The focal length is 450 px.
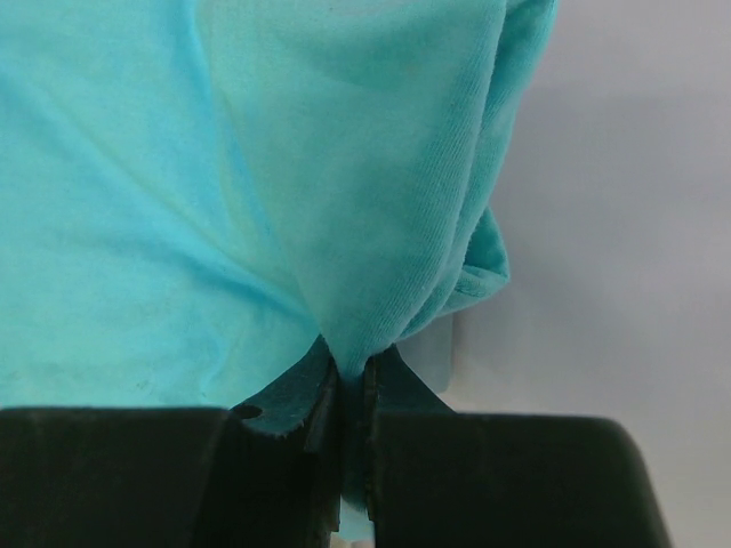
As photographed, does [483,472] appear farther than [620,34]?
No

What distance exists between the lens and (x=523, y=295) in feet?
0.811

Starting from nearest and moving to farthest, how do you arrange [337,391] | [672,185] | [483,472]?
[483,472], [337,391], [672,185]

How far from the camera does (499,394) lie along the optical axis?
0.898 ft

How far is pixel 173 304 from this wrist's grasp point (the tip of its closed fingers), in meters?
0.113

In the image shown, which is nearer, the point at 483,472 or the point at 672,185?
the point at 483,472

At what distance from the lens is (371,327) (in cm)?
11.0

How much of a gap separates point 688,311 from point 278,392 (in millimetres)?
171

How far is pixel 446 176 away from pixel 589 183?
0.421ft

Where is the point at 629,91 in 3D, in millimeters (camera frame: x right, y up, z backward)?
(106, 75, -185)

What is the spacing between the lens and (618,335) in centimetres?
20.4

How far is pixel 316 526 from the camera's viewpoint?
0.238 ft

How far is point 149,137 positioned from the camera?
208 millimetres

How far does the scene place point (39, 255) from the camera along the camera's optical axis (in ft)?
0.719

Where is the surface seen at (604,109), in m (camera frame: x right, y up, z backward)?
(0.101, 0.071, -0.195)

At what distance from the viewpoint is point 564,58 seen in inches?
8.17

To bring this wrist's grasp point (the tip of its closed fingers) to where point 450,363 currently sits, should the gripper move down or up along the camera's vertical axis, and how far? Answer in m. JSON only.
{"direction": "down", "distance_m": 0.042}

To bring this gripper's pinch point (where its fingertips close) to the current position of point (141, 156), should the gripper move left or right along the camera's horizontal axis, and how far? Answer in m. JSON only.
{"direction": "left", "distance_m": 0.104}

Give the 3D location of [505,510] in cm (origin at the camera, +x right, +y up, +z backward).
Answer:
(0.9, -1.6, -2.9)

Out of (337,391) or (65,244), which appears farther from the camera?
(65,244)

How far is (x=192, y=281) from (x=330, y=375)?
0.462 feet

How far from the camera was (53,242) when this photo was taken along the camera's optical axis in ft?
0.718

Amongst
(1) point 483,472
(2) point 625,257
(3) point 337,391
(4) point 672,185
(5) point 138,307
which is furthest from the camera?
(5) point 138,307

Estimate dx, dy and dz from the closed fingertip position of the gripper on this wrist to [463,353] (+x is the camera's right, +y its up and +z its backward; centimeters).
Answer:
(6.4, -3.5, -14.7)

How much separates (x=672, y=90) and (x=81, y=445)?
0.212 metres

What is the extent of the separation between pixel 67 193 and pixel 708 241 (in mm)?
281

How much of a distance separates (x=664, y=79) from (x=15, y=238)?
29.9 centimetres
